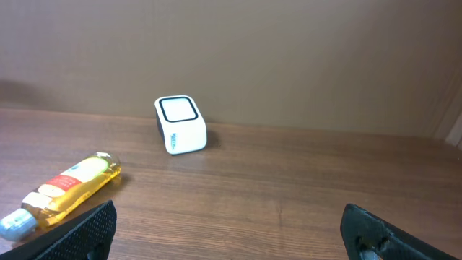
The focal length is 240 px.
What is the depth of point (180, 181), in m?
0.405
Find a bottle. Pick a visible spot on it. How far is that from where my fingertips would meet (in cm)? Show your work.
Where the fingertips would meet: at (228, 215), depth: about 9.5 cm
Bottle: at (53, 199), depth: about 30.0 cm
Ahead = object depth - fingertip depth = 30.0 - 9.5 = 20.5 cm
Right of the fingertips: about -22.7 cm
Down from the fingertips: about 5.6 cm
Total distance = sqrt(ahead^2 + right^2 + down^2) = sqrt(20.5^2 + (-22.7)^2 + 5.6^2) = 31.1 cm
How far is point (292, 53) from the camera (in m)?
0.539
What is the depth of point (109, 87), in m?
0.617
